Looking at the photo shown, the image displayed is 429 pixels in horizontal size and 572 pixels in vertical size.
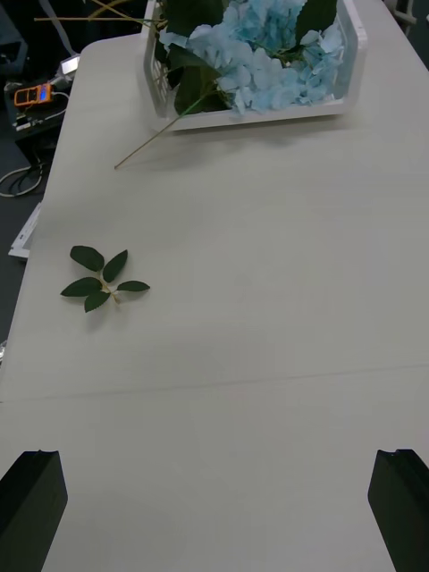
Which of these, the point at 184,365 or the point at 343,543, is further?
the point at 184,365

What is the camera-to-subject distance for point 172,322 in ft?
1.528

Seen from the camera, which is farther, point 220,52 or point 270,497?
point 220,52

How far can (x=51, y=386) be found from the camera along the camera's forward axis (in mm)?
442

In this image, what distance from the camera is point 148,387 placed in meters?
0.426

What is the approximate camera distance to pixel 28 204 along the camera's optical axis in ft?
5.662

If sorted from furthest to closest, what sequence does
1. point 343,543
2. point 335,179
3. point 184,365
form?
point 335,179 → point 184,365 → point 343,543

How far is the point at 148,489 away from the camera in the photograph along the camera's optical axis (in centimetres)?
37.1

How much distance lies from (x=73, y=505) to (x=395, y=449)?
34.5cm

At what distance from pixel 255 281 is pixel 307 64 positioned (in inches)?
15.82

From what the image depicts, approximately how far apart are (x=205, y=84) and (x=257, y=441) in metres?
0.567

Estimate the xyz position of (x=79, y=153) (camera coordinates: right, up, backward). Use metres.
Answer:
(-0.250, 0.258, -0.672)

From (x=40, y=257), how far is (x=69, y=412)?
0.256 metres

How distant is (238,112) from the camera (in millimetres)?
603

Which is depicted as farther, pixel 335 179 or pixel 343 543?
pixel 335 179

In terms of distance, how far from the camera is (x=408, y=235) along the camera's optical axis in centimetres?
48.7

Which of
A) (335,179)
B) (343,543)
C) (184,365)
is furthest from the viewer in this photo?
(335,179)

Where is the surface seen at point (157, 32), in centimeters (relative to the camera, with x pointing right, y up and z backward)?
(-9.6, 46.9, -64.0)

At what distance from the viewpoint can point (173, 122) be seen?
0.618 meters

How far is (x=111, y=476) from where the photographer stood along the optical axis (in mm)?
382

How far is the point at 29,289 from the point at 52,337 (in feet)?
0.323

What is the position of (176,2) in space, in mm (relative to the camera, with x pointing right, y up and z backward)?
(-53, 457, -556)

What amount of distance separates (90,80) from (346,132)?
23.01 inches
